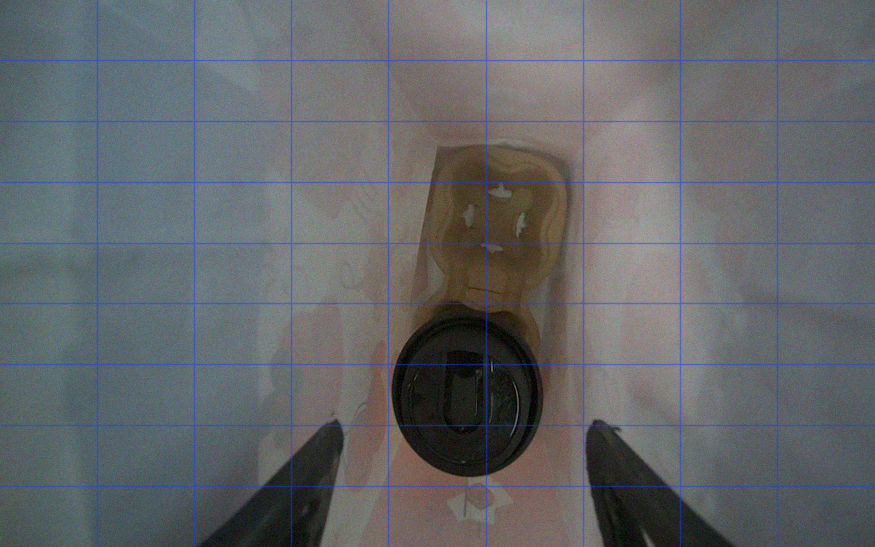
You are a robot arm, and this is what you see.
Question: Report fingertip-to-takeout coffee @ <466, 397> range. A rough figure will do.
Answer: 0.07 m.

